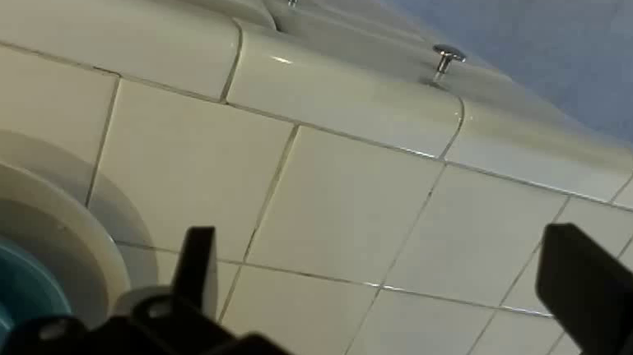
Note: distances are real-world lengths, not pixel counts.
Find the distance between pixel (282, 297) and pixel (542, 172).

0.199 metres.

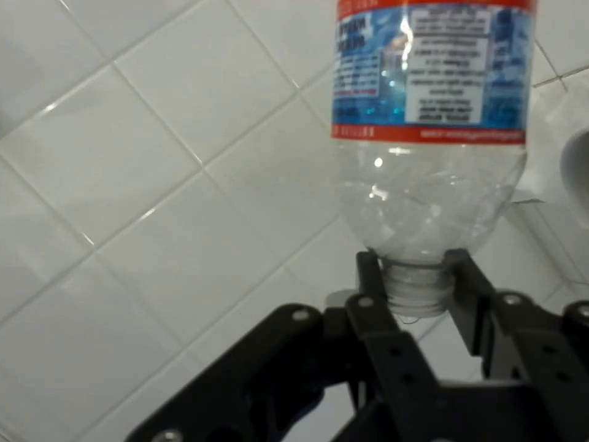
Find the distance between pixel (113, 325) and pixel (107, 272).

0.044 metres.

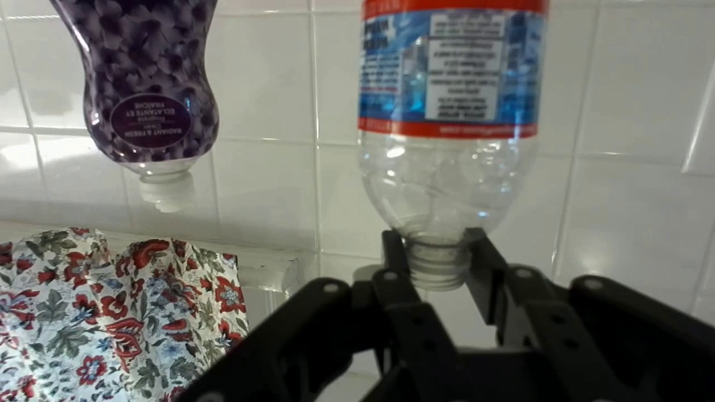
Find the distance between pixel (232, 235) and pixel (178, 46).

0.251 metres.

